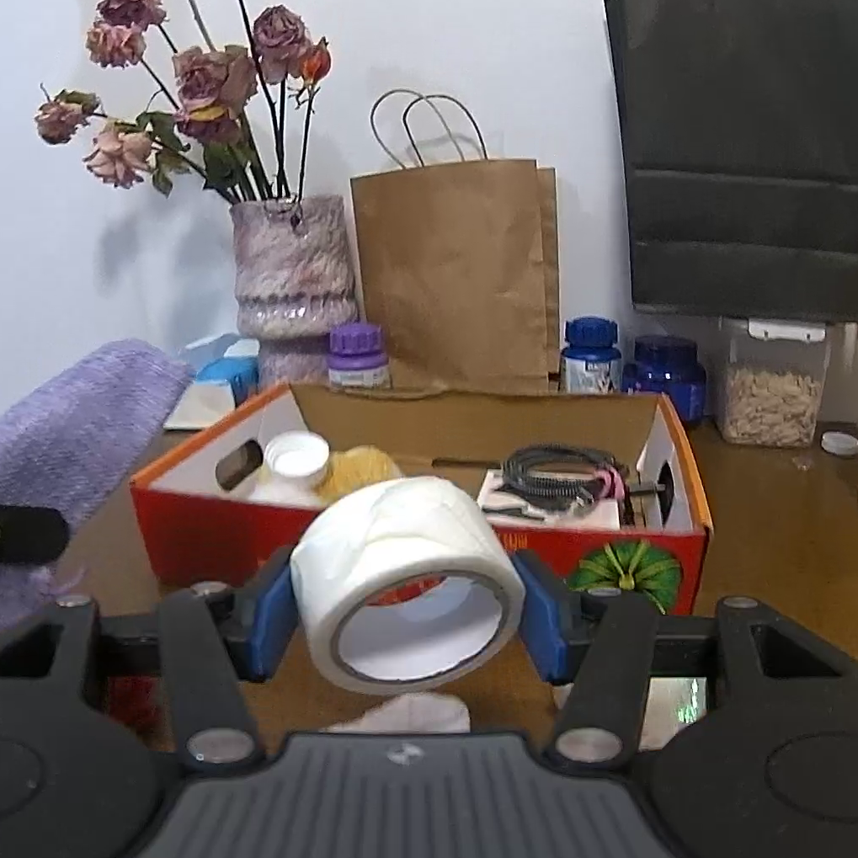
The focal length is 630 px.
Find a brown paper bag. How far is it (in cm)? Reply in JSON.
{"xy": [459, 263], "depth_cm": 59.6}
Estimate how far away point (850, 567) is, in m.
0.325
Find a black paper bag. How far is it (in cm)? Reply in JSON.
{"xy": [749, 85], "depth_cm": 42.7}
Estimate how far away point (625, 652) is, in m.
0.076
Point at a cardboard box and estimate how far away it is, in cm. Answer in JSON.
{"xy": [197, 522], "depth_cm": 34.0}
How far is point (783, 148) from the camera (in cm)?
43.2
